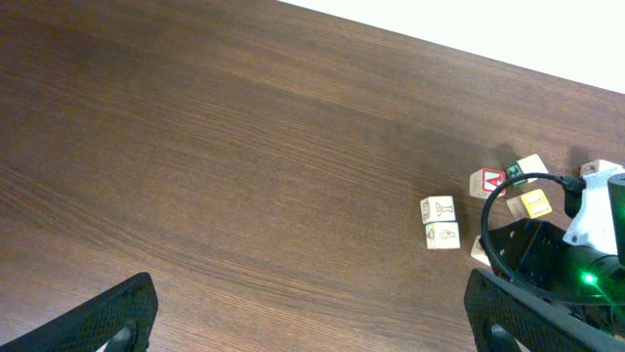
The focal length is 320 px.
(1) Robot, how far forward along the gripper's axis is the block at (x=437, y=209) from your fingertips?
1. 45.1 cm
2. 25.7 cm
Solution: 2
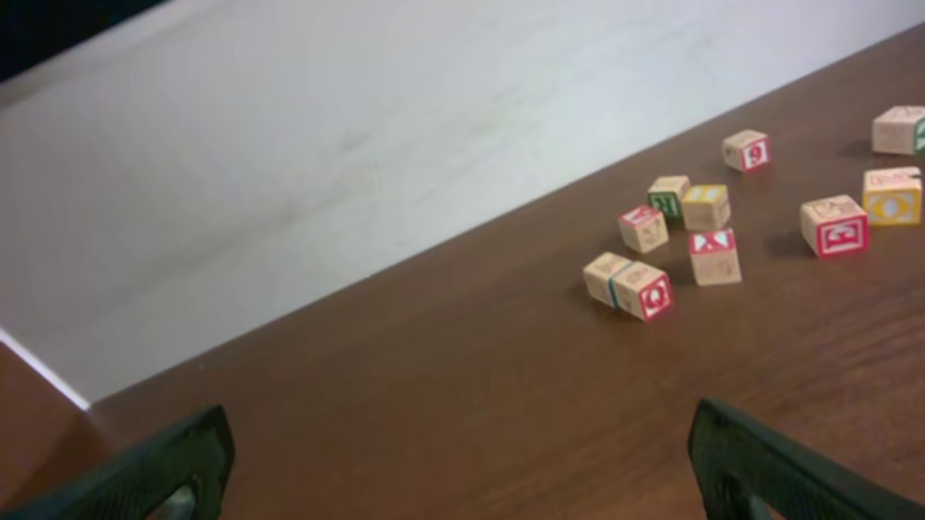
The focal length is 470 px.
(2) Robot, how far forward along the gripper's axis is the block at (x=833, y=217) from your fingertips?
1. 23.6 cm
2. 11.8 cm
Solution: 1
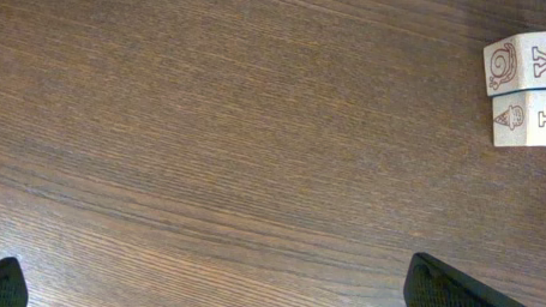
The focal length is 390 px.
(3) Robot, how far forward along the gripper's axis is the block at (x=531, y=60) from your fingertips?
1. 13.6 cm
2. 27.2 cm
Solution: 1
